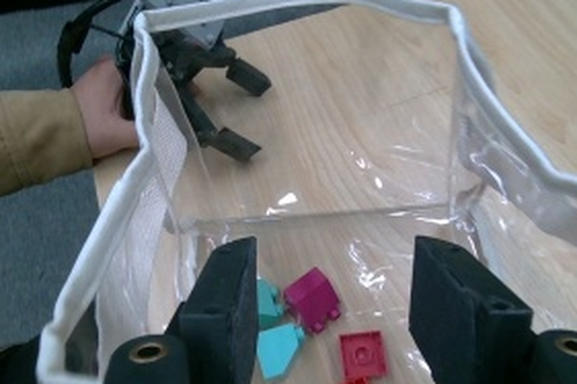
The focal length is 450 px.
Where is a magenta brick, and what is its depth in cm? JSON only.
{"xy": [313, 296], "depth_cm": 31.8}
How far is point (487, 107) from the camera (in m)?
0.18
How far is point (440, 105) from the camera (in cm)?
42.9
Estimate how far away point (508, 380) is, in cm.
7.4
